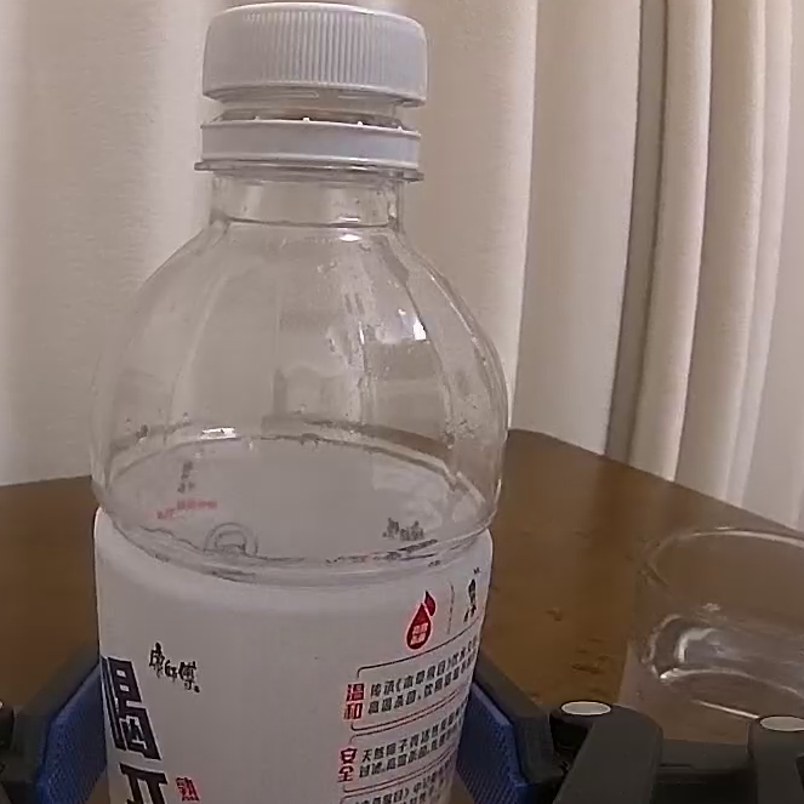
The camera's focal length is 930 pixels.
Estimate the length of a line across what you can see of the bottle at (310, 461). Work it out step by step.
Real size ~ 5.3 cm
Endpoints: (92, 451), (500, 470)
Size in the image = sqrt((500 - 92)**2 + (470 - 451)**2) = 408 px
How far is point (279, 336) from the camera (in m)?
0.109
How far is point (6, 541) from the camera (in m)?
0.422
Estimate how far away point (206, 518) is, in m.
0.111
